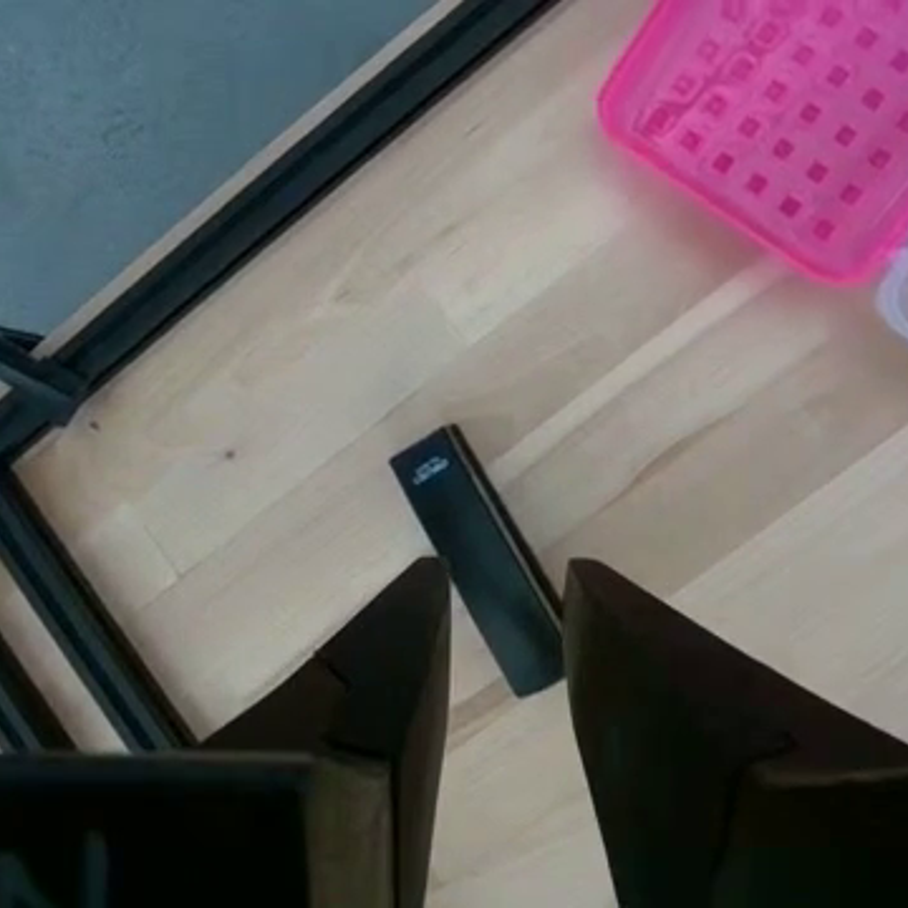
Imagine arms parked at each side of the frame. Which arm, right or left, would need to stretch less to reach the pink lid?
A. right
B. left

A. right

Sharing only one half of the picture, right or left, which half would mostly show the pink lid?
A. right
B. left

A. right

